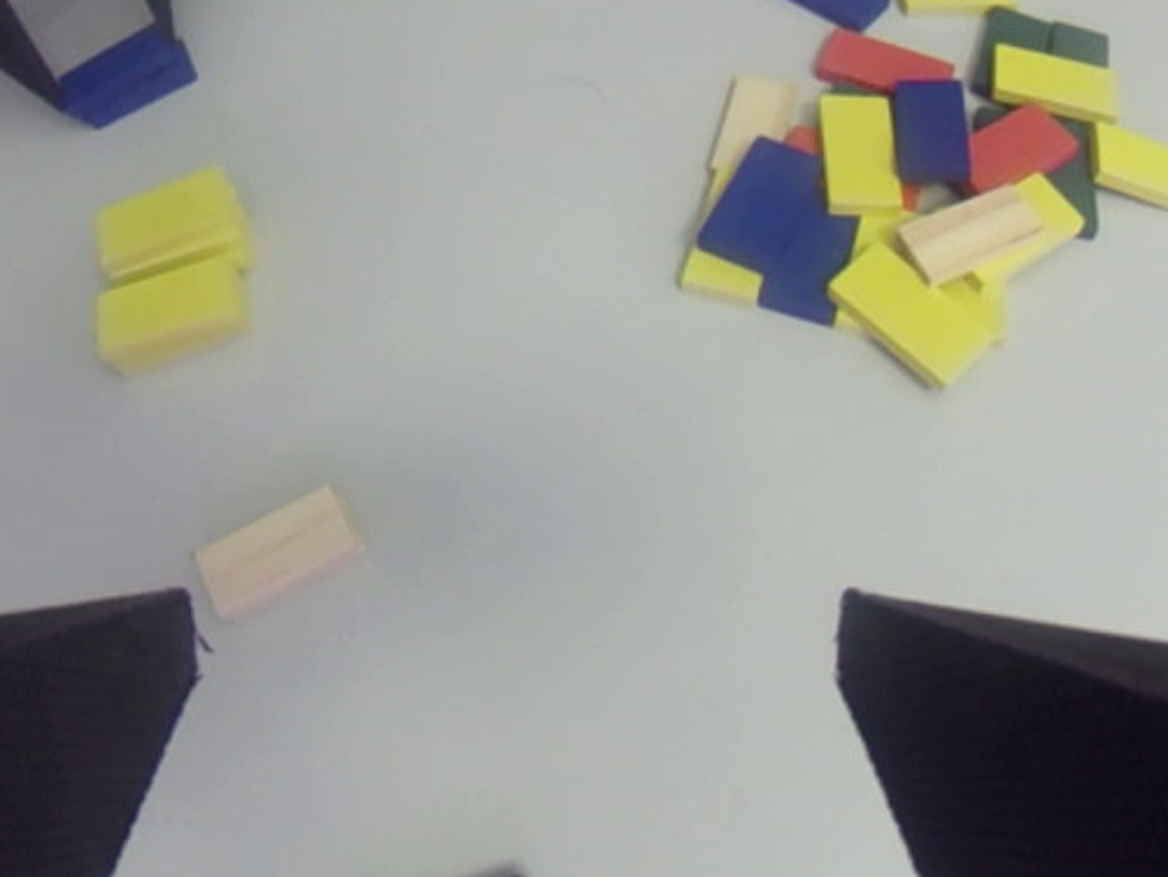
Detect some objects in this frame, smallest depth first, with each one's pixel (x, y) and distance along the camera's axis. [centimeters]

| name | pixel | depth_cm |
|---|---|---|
| yellow block | [931, 333] | 26.2 |
| yellow block | [143, 324] | 28.6 |
| red block | [1029, 140] | 28.9 |
| yellow block | [855, 131] | 29.8 |
| yellow block | [198, 215] | 29.8 |
| yellow block | [1020, 75] | 30.3 |
| red block | [848, 56] | 32.2 |

